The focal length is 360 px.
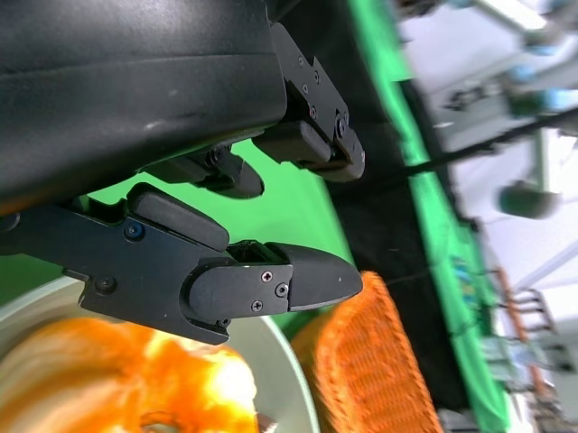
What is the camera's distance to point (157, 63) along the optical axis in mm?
64

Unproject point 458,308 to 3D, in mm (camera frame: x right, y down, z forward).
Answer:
(370, 206, 801)

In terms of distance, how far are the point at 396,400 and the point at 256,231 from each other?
25.5 centimetres

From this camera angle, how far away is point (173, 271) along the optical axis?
0.088m

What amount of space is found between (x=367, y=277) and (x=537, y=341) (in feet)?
4.140

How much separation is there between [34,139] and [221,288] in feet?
0.183

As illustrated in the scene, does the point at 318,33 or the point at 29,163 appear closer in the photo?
the point at 29,163

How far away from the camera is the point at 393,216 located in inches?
32.05

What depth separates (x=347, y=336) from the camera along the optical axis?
1.360ft

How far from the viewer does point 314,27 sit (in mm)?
802

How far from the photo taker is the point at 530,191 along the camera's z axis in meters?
1.252

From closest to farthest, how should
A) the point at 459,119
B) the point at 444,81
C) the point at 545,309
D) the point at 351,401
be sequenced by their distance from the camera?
the point at 351,401 < the point at 545,309 < the point at 459,119 < the point at 444,81

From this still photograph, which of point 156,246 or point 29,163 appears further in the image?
point 156,246

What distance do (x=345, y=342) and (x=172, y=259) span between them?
1.195ft

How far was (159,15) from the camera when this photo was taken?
2.52 inches

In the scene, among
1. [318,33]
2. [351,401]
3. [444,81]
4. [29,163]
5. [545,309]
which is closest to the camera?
[29,163]

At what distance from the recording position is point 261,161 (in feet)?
1.447

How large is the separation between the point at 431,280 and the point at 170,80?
2.724ft

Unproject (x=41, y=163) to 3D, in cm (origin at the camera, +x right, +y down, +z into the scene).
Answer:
(-3.8, -0.8, 5.3)

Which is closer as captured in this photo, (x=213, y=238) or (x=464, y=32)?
(x=213, y=238)

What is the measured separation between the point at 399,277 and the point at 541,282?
1302mm

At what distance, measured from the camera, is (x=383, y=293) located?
1.339 ft

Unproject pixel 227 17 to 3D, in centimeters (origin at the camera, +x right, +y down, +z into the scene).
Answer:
(-1.5, -4.3, 7.6)
